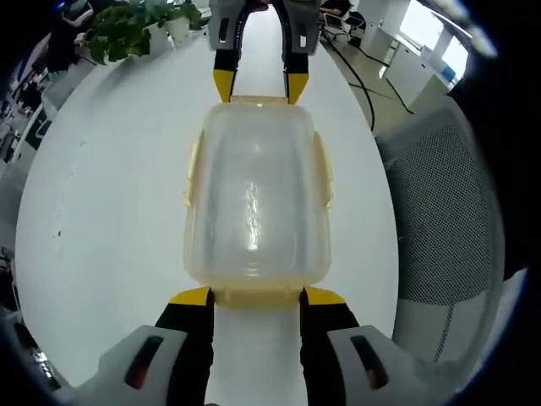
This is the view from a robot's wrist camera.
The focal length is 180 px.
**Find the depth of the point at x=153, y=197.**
20.3 cm

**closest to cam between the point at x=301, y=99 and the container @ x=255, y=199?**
the container @ x=255, y=199

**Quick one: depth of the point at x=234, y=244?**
19.1 cm

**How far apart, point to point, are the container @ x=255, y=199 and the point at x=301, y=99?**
20.6 cm

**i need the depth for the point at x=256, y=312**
16.9 cm

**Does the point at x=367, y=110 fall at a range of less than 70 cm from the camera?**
no

